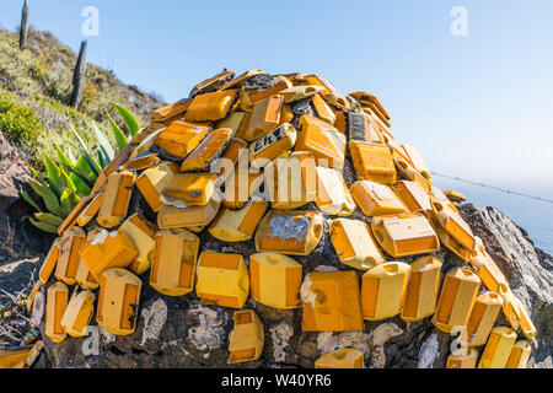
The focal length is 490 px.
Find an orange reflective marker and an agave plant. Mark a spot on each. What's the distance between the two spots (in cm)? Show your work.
Orange reflective marker: at (289, 232), depth: about 68.2 cm
Agave plant: at (74, 173), depth: about 133.2 cm
Offset in the image plane: about 58.2 cm
Depth offset = 133.2 - 68.2 = 65.0 cm
Distance = sqrt(offset in the image plane^2 + depth offset^2) = sqrt(58.2^2 + 65.0^2) = 87.2 cm
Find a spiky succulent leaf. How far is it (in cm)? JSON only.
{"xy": [118, 134], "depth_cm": 136.0}
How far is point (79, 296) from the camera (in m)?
0.72
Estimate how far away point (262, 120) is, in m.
0.75
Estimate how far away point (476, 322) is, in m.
0.70
